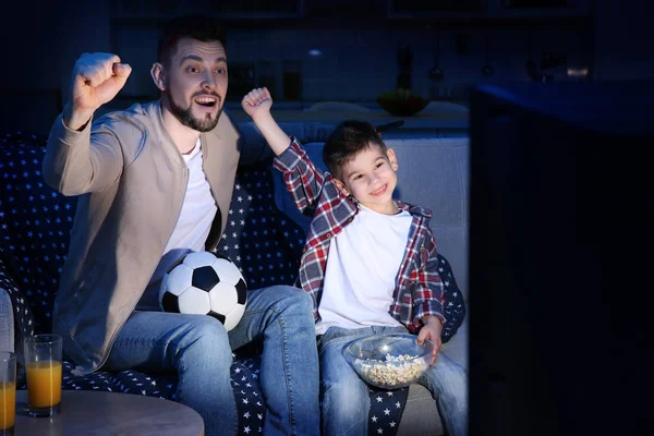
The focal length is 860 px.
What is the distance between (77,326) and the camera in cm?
200

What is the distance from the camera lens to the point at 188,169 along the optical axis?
2.11 m

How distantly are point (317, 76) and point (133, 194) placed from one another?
10.4 feet

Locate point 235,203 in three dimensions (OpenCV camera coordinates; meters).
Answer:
(-0.25, -0.04, 2.39)

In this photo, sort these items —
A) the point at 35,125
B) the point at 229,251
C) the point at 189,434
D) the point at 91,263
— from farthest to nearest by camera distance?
1. the point at 35,125
2. the point at 229,251
3. the point at 91,263
4. the point at 189,434

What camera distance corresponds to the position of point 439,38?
199 inches

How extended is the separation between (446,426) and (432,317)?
29 cm

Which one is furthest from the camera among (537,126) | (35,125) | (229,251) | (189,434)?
(35,125)

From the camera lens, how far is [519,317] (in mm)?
438

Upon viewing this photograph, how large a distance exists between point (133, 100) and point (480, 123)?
4.36m

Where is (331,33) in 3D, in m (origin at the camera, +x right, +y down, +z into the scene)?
(0.03, -1.08, 5.03)

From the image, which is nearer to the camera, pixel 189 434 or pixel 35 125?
pixel 189 434

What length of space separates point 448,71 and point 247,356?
333cm

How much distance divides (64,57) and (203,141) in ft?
8.03

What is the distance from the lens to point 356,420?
6.21 feet

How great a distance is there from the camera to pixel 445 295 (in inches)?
95.3

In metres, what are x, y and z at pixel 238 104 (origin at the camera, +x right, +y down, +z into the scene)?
(-0.48, -0.62, 4.68)

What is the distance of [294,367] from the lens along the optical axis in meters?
1.94

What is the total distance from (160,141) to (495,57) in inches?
134

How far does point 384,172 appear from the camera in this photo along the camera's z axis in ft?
7.08

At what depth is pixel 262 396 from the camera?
1.93m

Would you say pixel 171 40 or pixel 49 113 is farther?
pixel 49 113

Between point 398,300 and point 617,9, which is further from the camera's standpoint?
point 617,9
